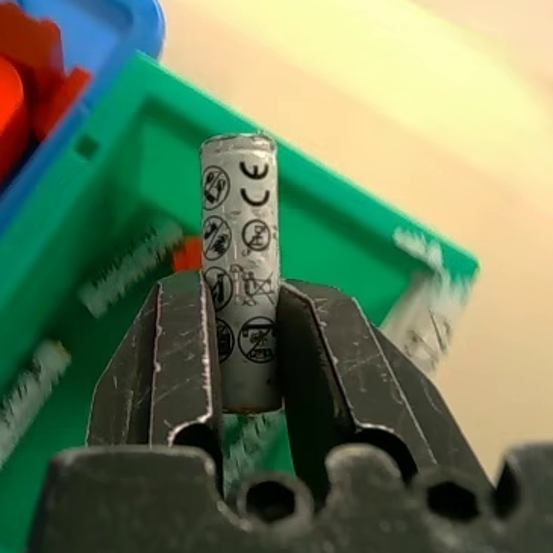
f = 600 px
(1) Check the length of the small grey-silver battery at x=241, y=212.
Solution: ~2 inches
